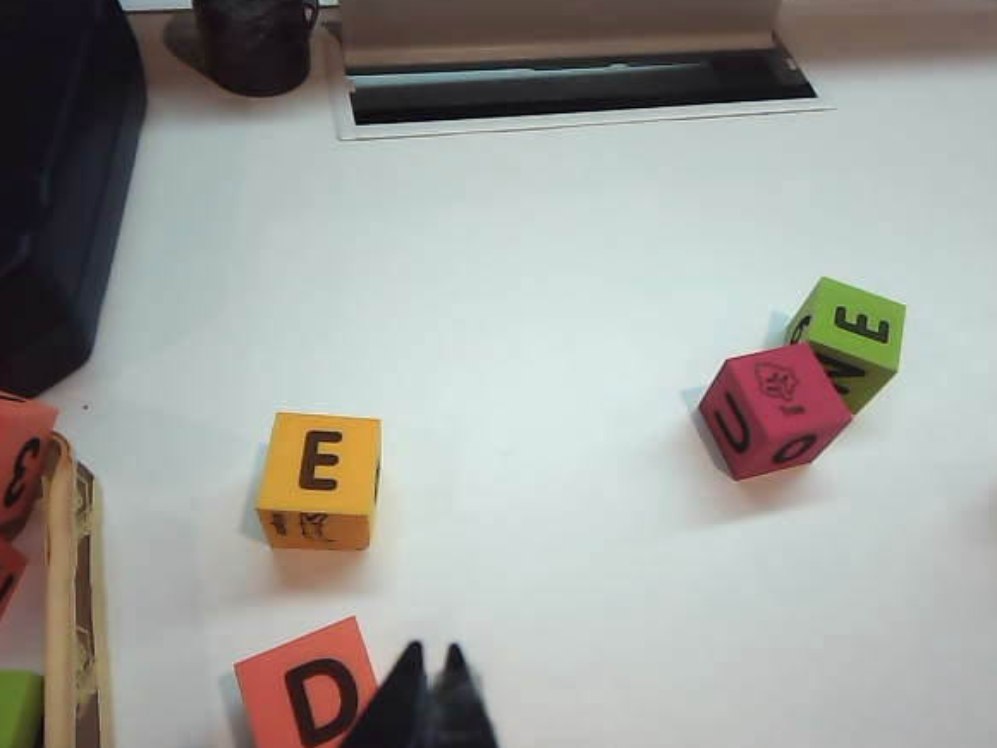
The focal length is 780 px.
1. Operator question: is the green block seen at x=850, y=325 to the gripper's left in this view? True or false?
False.
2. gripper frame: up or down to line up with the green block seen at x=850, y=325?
Down.
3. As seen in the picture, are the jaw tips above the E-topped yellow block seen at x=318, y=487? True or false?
False.
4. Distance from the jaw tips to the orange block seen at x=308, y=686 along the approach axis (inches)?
About 5.7 in.
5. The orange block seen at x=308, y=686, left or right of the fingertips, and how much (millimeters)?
Left by 71 mm.
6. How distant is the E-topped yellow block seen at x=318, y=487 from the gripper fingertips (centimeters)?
About 27.5 cm.
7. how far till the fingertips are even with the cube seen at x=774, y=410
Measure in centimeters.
About 28.1 cm.
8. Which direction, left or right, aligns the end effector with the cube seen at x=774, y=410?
Right.
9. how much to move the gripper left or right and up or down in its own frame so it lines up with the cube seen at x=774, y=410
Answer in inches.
Right by 5.7 in and down by 5.5 in.
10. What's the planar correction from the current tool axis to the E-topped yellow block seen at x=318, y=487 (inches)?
Left by 3.1 in and down by 5.7 in.
